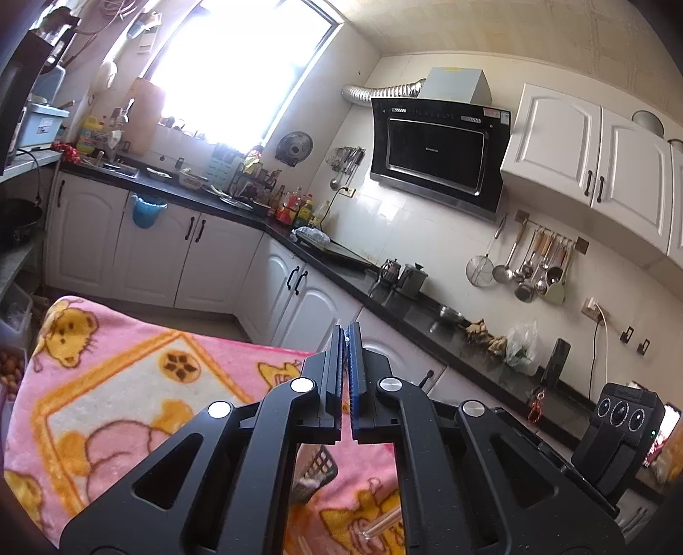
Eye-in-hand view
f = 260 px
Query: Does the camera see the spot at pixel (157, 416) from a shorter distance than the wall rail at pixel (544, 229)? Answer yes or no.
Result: Yes
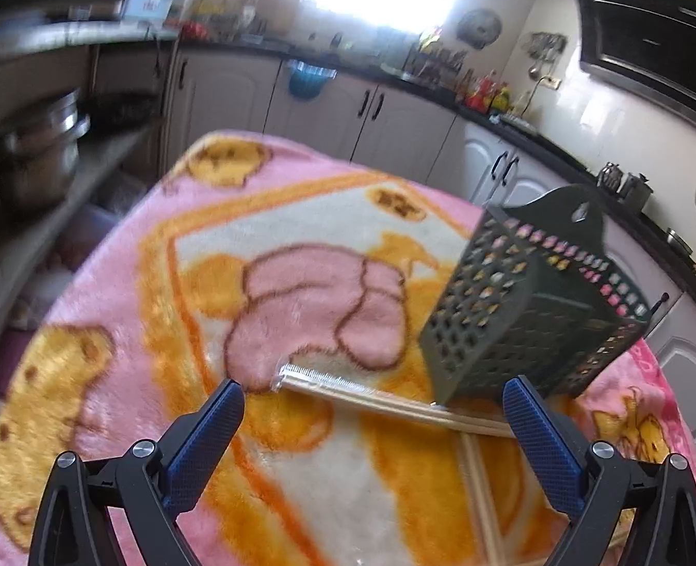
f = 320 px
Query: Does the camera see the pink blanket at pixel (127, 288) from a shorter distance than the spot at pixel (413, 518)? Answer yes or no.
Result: No
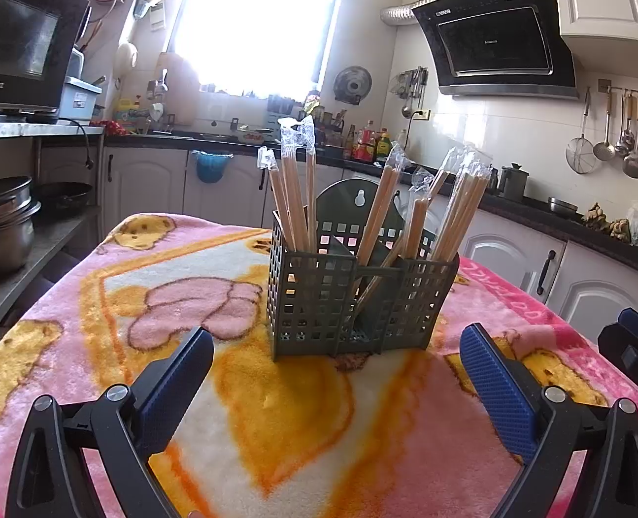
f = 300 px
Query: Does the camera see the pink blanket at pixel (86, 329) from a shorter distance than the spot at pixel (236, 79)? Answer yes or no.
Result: Yes
